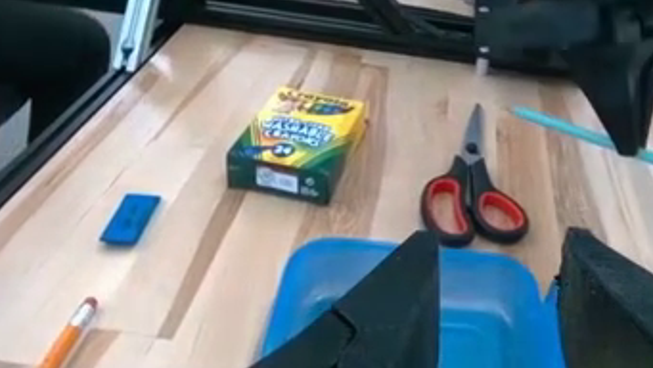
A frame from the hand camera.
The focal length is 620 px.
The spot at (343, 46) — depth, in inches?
25.3 in
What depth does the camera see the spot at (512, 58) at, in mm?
603 mm
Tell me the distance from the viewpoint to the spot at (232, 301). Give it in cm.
37.4 cm
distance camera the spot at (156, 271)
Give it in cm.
39.2 cm
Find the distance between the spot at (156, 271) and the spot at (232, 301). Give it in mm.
53 mm
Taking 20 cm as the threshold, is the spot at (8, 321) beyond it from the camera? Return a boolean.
true
